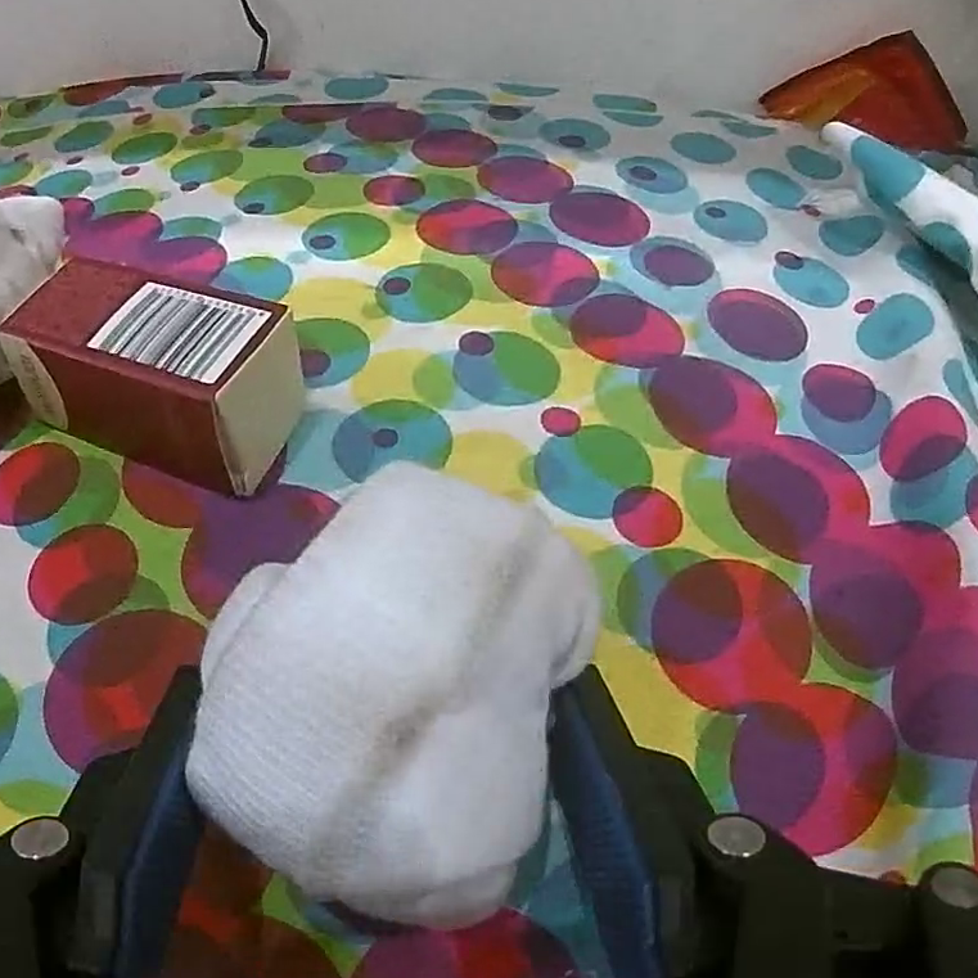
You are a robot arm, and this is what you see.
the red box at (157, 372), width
Approximately 3.7 centimetres.
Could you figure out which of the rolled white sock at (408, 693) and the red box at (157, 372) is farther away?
Probably the red box.
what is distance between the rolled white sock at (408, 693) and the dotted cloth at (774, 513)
Around 10.3 centimetres, point to point.
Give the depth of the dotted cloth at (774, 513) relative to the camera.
Its depth is about 14.9 centimetres.
